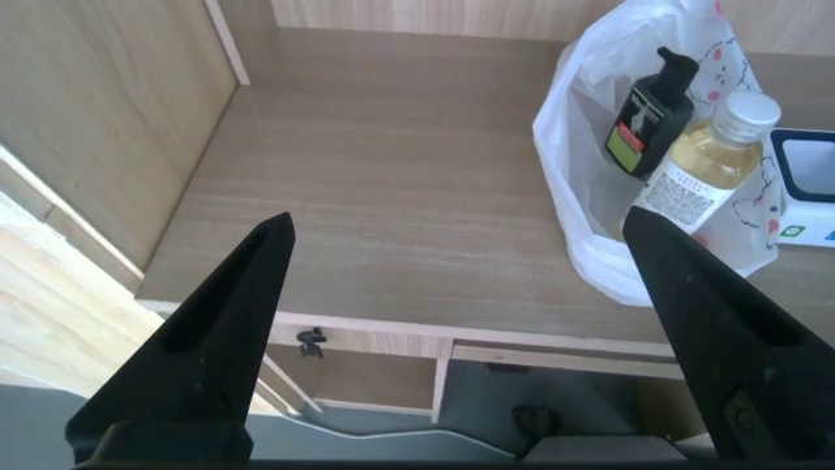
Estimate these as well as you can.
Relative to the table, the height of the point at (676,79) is 11.7 cm.
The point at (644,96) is 9.0 cm above the table.
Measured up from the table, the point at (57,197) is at 11.6 cm.
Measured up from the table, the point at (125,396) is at 30.0 cm.
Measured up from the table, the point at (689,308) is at 28.3 cm.
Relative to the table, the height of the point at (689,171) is 12.1 cm.
